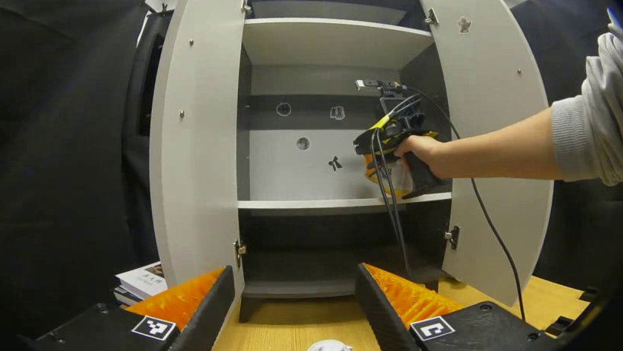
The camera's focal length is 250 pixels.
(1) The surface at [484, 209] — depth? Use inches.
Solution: 13.6 inches
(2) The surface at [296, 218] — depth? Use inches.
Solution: 26.3 inches
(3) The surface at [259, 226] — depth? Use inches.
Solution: 26.0 inches
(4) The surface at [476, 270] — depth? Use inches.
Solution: 13.6 inches
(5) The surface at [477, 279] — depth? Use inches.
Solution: 13.3 inches
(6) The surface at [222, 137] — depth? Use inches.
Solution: 13.9 inches
